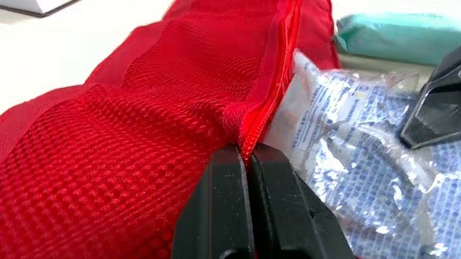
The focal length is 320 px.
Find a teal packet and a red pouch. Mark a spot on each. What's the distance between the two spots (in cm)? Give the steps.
Teal packet: pixel (412, 37), depth ~ 21.8 cm
Red pouch: pixel (77, 185), depth ~ 11.3 cm
Difference in the image plane ~ 20.5 cm
Depth difference = 21.8 - 11.3 = 10.5 cm
Distance = sqrt(difference in the image plane**2 + depth difference**2) = sqrt(20.5**2 + 10.5**2) = 23.0 cm
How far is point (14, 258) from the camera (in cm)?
10.1
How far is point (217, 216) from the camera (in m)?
0.061
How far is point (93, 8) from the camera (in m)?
0.404
